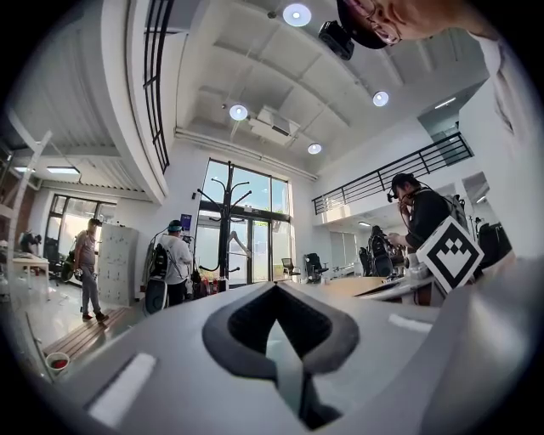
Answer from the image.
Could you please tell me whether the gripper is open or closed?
The gripper looks open, with a gap visible between its dark jaws.
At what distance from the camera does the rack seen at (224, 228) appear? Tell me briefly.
Roughly 2.6 feet.
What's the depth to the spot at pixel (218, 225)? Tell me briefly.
The depth is 12.5 feet.
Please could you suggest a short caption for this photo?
Fisheye view of people in a bright, high-ceilinged workspace
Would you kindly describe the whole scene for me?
This is a wide, fisheye view of a bright, white indoor space with a high ceiling, round lights and a balcony with black railings. Several people are standing around the room, some wearing backpacks, and a dark branching stand is in front of tall windows. Part of a person's face is visible close to the camera at the top right.
